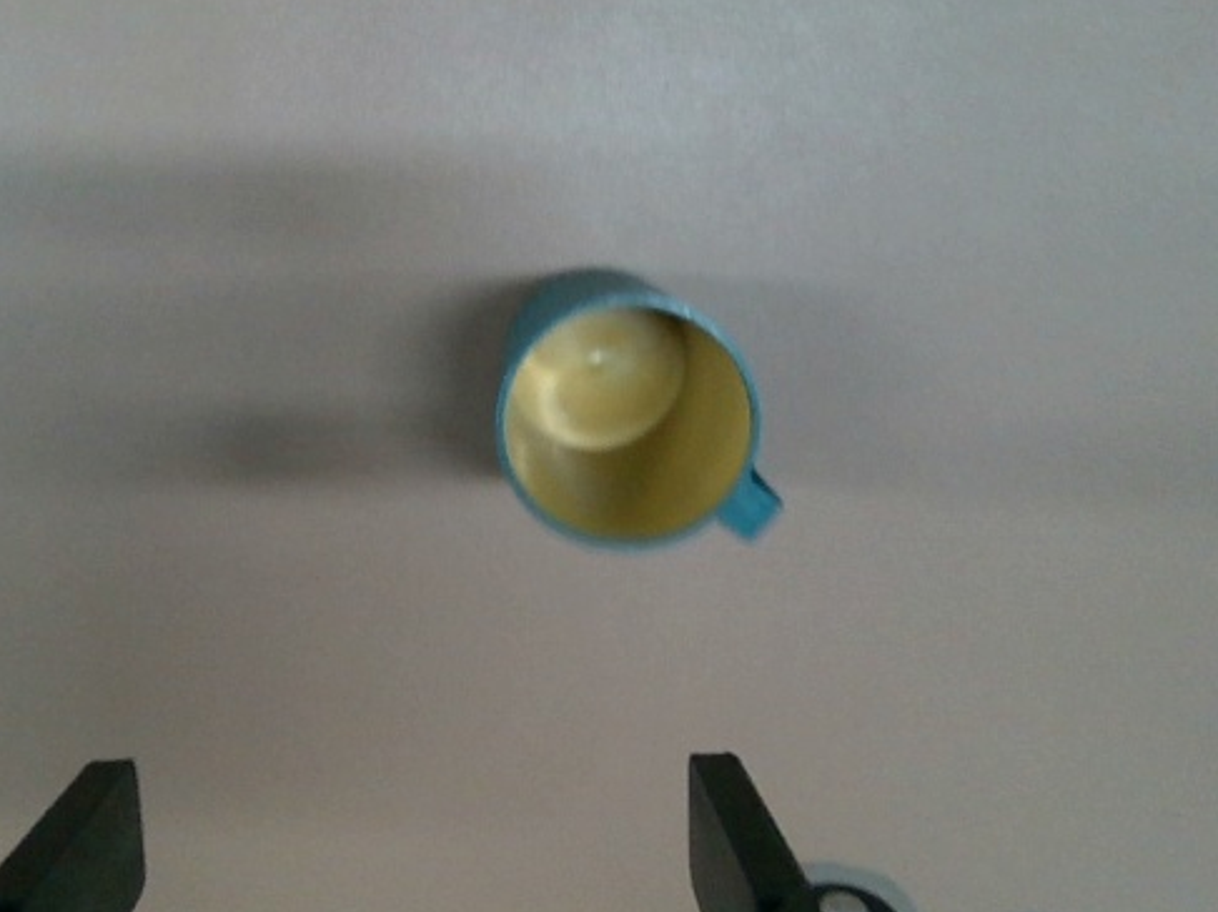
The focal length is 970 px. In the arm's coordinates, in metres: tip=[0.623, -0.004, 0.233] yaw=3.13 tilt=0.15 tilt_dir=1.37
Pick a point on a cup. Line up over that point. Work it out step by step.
Cup: at (630, 414)
Spot straight below the gripper: (465, 412)
Offset right in the image ≈ 0.067 m
Offset up in the image ≈ -0.001 m
Image right, in the arm's axes = (cos(yaw), sin(yaw)) = (cos(3.13), sin(3.13)) = (-1.000, 0.012)
Image up, in the arm's axes = (-sin(yaw), cos(yaw)) = (-0.012, -1.000)
Move = offset right × image right + offset up × image up = 0.067 × (-1.000, 0.012) + (-0.001) × (-0.012, -1.000) = (-0.067, 0.002) m
Goal = tip + move = (0.623, -0.004) + (-0.067, 0.002) = (0.556, -0.002) m
Distance to move = √((-0.067)² + 0.002²) = 0.067 m
Lined up to begin with (within 0.02 m)? 0.067 ≥ 0.02, so no
